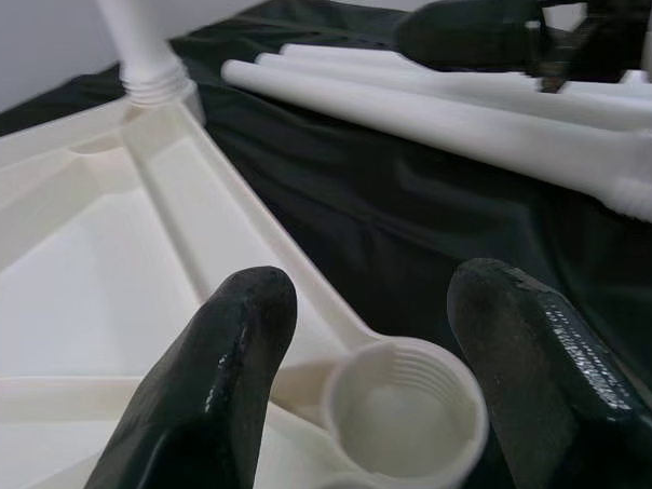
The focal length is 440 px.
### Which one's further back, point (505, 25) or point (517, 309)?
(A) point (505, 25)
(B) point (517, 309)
A

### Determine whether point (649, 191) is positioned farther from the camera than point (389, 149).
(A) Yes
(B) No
B

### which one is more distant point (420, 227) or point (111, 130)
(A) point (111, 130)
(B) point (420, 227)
A

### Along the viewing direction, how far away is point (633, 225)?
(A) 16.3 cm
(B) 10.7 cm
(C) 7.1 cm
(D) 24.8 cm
D

